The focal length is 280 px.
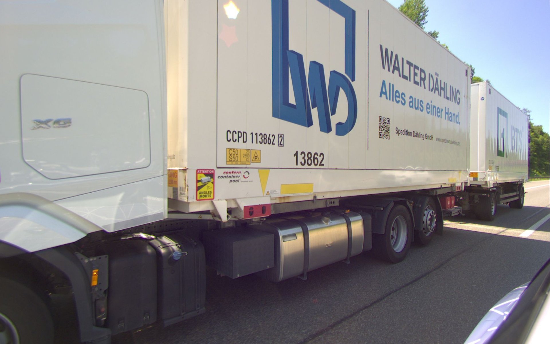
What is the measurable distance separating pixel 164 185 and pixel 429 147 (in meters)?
4.98

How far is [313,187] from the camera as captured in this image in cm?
324

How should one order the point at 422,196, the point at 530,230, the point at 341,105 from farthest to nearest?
the point at 530,230
the point at 422,196
the point at 341,105

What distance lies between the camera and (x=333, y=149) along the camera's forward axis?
138 inches

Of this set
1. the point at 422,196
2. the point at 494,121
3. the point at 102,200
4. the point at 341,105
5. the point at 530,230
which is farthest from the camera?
the point at 494,121

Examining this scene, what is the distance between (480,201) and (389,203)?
20.8 ft

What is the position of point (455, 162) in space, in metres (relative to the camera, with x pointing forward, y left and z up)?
(6.30, -4.08, 0.14)

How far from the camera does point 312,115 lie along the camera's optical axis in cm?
323

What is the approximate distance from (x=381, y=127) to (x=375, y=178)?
737 millimetres

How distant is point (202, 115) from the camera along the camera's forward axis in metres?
2.41

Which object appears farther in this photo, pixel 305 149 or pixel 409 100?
pixel 409 100

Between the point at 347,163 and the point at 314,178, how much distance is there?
2.15 feet

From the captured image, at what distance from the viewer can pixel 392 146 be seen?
4439 mm

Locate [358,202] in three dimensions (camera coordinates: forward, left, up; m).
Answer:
(4.96, -1.53, -0.57)

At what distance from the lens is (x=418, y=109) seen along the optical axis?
504cm

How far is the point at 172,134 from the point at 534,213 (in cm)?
1325

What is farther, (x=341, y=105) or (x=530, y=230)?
(x=530, y=230)

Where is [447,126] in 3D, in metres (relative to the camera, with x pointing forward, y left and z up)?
(6.01, -3.73, 0.86)

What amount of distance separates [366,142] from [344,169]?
0.62 meters

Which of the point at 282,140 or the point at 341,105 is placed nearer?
the point at 282,140

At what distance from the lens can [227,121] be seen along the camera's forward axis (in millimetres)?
2524

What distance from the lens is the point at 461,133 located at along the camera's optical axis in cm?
645

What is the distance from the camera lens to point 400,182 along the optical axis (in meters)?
4.62
